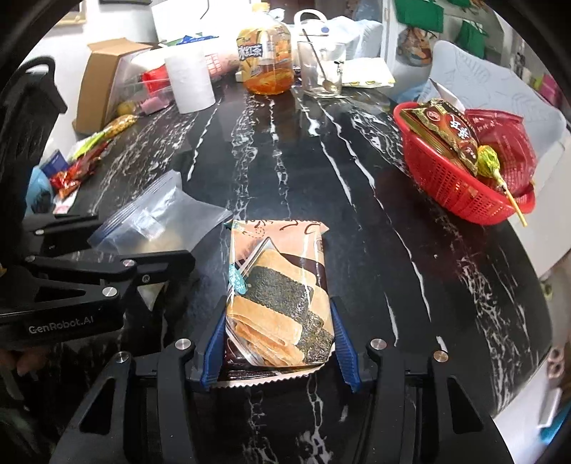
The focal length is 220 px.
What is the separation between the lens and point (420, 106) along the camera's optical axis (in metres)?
0.15

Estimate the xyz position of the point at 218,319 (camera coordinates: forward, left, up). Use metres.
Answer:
(0.090, 0.027, -0.033)

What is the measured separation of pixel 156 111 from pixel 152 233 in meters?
0.44

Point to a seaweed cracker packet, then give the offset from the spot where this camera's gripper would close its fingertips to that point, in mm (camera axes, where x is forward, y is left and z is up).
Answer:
(278, 289), offset (-25, 2, 14)

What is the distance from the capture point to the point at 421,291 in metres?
0.13

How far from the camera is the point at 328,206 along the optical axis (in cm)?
17.2

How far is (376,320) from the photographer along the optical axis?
0.12 m

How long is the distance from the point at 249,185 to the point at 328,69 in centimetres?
26.8

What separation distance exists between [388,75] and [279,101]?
0.837 ft

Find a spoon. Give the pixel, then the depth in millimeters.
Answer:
[321, 68], 273 millimeters

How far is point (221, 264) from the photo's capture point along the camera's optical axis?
0.491 feet

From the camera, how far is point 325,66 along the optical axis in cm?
26.9

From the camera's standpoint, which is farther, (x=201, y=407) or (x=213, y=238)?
(x=213, y=238)

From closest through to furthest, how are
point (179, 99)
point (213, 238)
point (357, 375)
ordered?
1. point (357, 375)
2. point (213, 238)
3. point (179, 99)

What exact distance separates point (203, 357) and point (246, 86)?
455mm

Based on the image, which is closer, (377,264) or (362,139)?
(377,264)

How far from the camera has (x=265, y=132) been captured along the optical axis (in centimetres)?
25.3

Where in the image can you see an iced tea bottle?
[266, 54]

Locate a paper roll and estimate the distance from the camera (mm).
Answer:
(189, 82), 284 mm

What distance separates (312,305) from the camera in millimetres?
101

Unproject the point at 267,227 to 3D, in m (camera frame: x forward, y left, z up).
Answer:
(0.123, 0.008, 0.009)

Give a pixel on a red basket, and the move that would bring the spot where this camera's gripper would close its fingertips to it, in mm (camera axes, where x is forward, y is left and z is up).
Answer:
[460,189], offset (-10, -132, 77)
